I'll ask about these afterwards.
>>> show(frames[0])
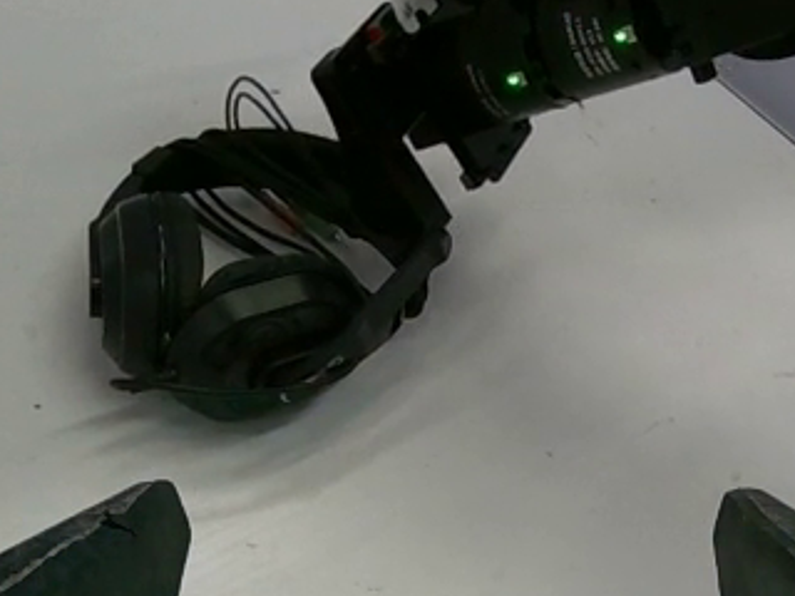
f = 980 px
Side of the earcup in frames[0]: left.
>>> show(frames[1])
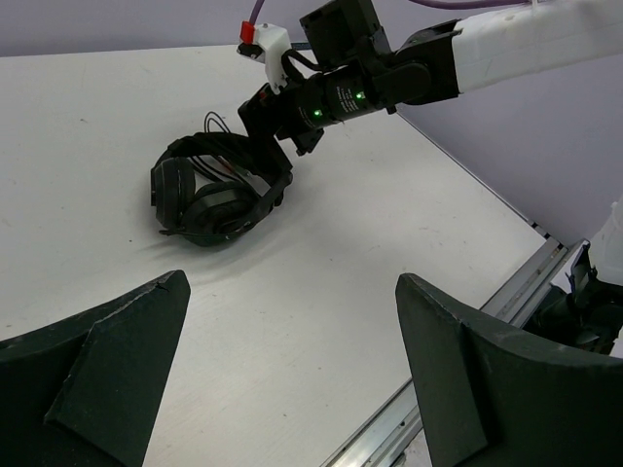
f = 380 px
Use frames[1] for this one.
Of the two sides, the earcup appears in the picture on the left.
